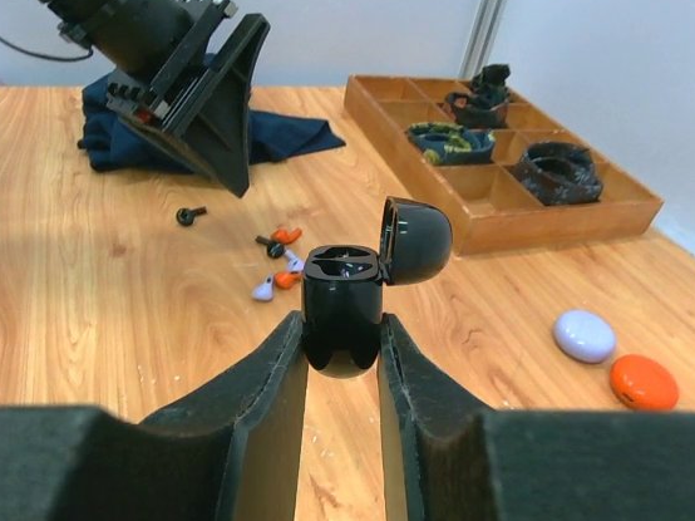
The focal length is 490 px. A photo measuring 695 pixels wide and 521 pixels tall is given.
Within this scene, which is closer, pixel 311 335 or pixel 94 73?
pixel 311 335

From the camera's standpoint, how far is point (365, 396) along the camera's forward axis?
336 millimetres

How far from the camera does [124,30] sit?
0.941 ft

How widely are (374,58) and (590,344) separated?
597 millimetres

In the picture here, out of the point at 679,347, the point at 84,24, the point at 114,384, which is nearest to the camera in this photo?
the point at 84,24

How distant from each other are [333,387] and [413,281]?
0.228 meters

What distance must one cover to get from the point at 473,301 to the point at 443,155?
0.562ft

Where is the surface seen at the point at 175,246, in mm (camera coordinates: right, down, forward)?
(-148, -12, 425)

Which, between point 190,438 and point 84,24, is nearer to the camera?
point 190,438

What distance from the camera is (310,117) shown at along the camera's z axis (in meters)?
0.623

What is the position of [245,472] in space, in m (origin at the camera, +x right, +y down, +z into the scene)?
(-0.014, 0.029, 0.067)

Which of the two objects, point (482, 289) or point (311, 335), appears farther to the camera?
point (482, 289)

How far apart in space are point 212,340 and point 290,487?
258 millimetres

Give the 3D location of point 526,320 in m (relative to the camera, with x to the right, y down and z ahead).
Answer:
(0.156, 0.052, 0.419)

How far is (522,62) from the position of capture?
0.779m

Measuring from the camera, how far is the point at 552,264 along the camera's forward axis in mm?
491

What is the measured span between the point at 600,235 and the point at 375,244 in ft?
0.860

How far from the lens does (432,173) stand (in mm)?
504

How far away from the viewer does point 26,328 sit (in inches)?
13.31

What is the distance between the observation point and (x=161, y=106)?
0.974ft

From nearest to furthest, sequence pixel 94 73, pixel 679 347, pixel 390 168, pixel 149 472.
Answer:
pixel 149 472
pixel 679 347
pixel 390 168
pixel 94 73

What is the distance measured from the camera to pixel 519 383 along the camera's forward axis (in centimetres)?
36.4

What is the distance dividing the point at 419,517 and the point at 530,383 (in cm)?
33.8
